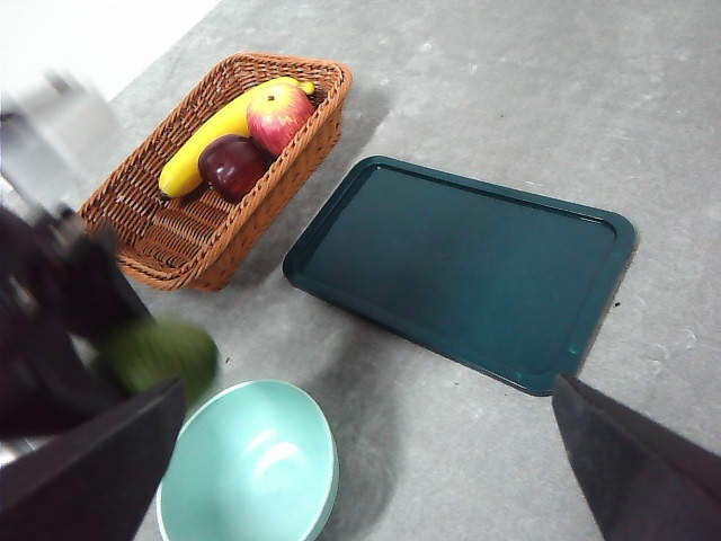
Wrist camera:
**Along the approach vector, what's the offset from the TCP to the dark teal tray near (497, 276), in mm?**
270 mm

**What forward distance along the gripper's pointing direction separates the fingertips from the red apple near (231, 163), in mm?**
391 mm

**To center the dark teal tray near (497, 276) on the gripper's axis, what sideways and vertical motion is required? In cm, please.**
right by 10.1 cm / down by 8.0 cm

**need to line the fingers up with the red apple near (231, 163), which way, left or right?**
left

